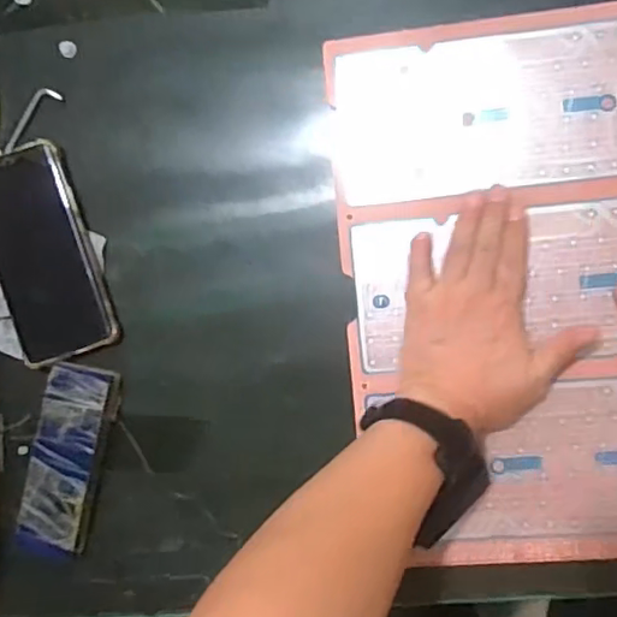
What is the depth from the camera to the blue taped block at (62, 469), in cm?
51.4
